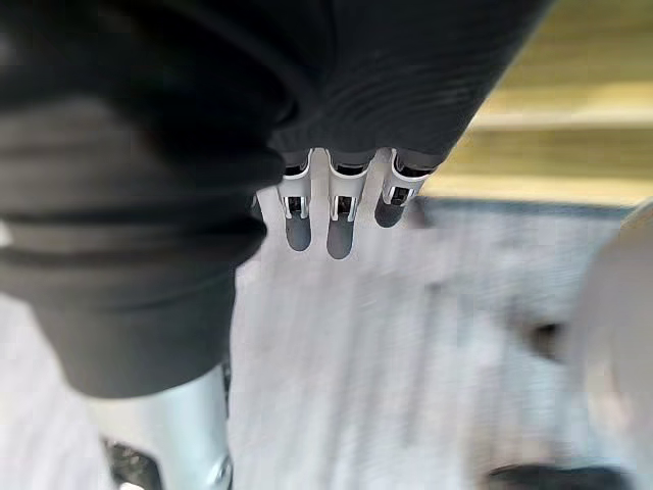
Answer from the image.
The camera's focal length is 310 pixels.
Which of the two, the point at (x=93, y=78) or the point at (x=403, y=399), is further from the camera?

point at (x=403, y=399)

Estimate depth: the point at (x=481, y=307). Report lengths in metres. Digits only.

0.522

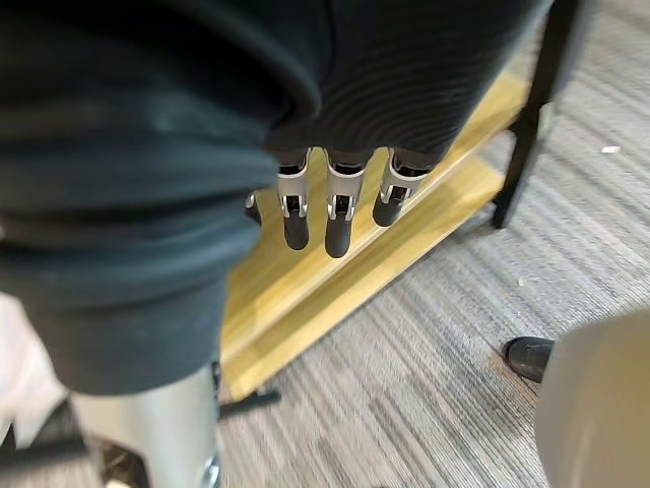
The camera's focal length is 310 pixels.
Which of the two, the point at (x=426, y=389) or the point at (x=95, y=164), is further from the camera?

point at (x=426, y=389)

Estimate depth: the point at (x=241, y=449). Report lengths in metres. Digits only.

0.596

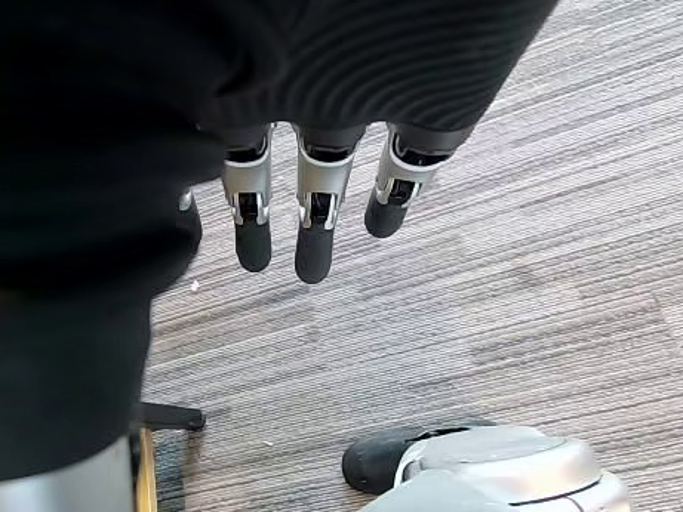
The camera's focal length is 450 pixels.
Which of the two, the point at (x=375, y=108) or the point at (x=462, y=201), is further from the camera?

point at (x=462, y=201)

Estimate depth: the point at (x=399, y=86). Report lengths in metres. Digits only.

0.070

